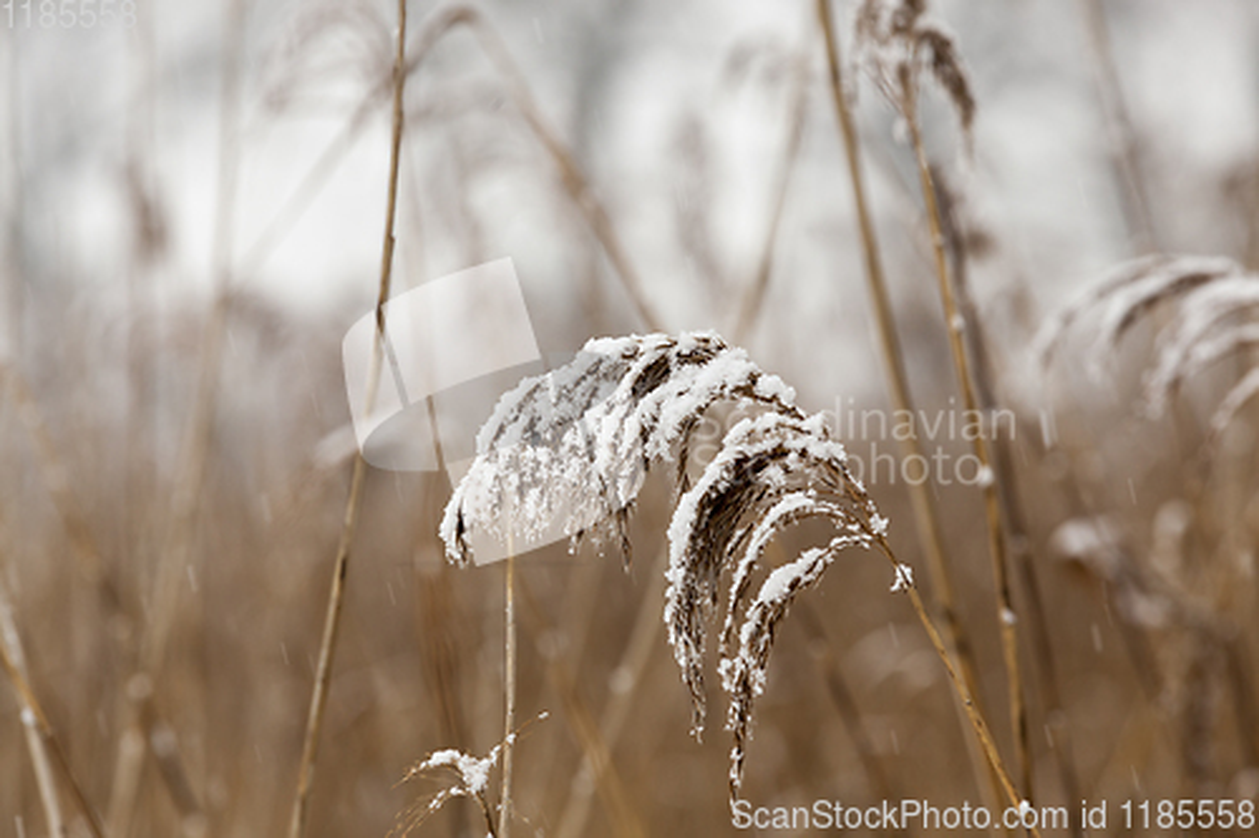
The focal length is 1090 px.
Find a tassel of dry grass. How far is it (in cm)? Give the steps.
Pixel: (713, 519)
Edges: (507, 393), (1021, 801)
Size in pixels = √((1021 − 507)² + (801 − 393)²) = 656 px
Physical size ≈ 27.6 cm
Depth = focal length × physical size ÷ size in pixels = 1090 × 27.6 ÷ 656 = 45.9 cm
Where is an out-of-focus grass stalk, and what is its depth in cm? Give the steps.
Pixel: (776, 202)
Edges: (744, 343), (807, 51)
Size in pixels = √((807 − 744)² + (343 − 51)²) = 299 px
Physical size ≈ 22.8 cm
Depth = focal length × physical size ÷ size in pixels = 1090 × 22.8 ÷ 299 = 83.1 cm
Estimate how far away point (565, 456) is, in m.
0.457
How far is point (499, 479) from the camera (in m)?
0.460
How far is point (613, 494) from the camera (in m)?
0.449
